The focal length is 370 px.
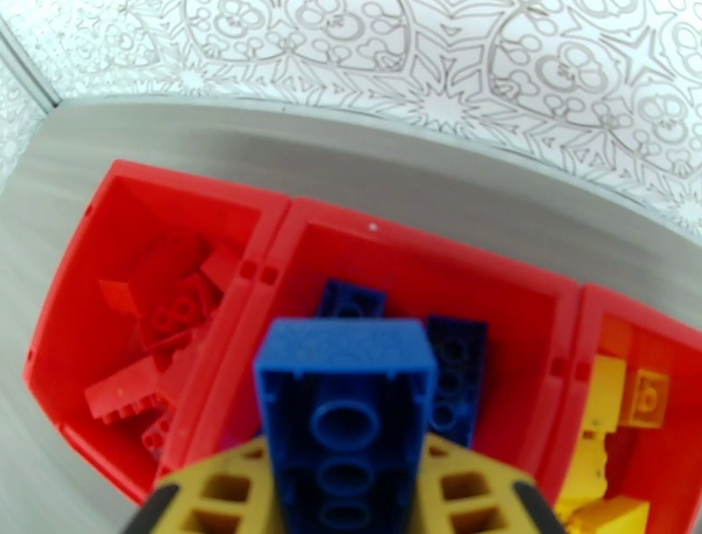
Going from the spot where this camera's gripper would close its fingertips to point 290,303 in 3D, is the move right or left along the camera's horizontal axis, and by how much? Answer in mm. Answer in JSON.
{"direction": "left", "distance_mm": 25}

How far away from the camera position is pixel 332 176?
244mm

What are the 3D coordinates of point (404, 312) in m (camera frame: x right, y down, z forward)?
(0.030, 0.022, 0.190)

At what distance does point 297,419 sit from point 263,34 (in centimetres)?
27.3

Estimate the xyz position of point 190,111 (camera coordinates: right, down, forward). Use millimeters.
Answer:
(-144, -146, 293)

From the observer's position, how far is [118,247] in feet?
0.60

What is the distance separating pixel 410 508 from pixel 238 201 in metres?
0.13

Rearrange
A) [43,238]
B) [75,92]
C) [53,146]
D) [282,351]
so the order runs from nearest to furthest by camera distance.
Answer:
[282,351] → [43,238] → [53,146] → [75,92]

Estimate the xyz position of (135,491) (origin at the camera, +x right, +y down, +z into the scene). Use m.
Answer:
(-0.112, 0.117, 0.139)

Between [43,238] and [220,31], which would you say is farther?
[43,238]

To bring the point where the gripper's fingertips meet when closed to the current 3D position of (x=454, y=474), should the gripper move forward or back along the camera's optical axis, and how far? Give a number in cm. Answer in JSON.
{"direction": "back", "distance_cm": 2.1}

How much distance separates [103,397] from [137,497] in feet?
0.20

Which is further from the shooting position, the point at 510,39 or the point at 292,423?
the point at 510,39

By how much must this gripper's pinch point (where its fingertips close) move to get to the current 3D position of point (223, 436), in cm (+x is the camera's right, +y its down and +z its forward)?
(-4.7, 1.2, 2.7)

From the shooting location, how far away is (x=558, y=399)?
0.347 ft

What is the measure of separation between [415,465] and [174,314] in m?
0.17

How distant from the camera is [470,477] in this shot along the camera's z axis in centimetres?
6.8

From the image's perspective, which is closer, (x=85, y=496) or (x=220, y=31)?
(x=85, y=496)

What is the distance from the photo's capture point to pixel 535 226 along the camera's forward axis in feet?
0.70

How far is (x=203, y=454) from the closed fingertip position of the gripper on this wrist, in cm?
6.0

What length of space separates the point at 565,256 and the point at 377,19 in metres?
0.20

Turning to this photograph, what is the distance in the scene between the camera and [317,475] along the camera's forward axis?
62mm

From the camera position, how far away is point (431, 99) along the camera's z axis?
247 millimetres

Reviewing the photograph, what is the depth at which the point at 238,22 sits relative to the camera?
225mm

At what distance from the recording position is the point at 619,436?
6.05 inches

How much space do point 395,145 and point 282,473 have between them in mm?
231

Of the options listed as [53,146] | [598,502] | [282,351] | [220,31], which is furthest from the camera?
[53,146]
